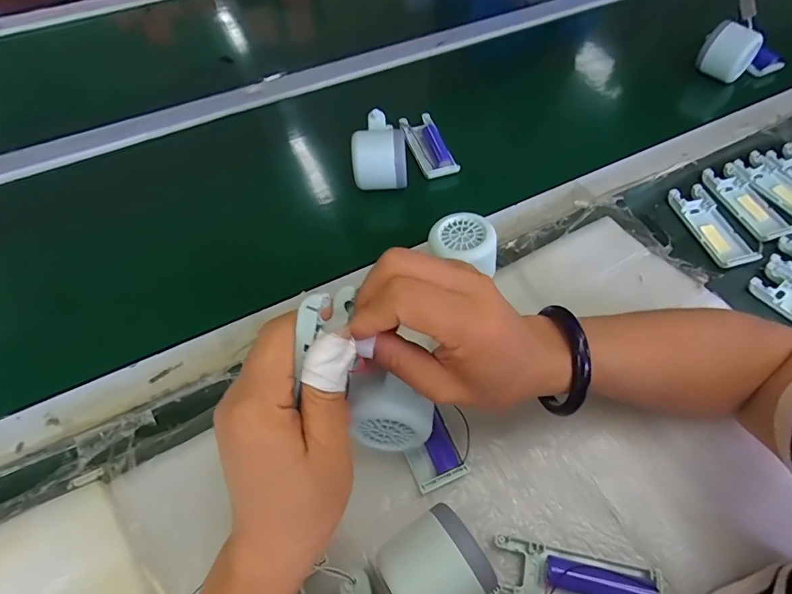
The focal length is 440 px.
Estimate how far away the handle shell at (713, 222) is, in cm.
45.1
